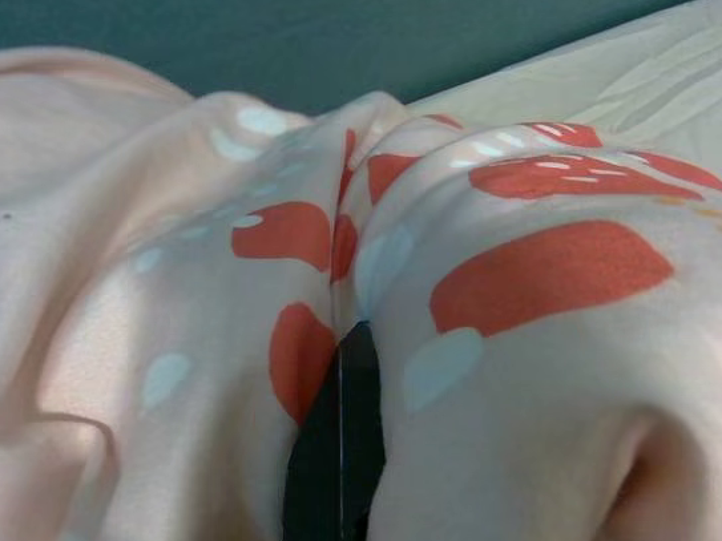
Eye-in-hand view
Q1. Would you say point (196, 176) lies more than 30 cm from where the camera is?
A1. no

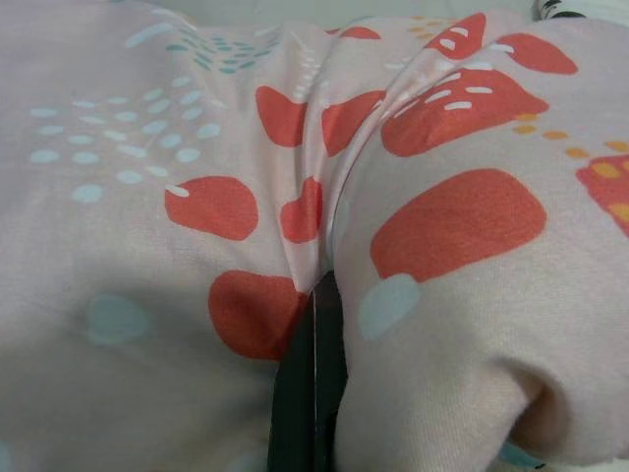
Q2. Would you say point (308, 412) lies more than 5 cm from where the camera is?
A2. yes

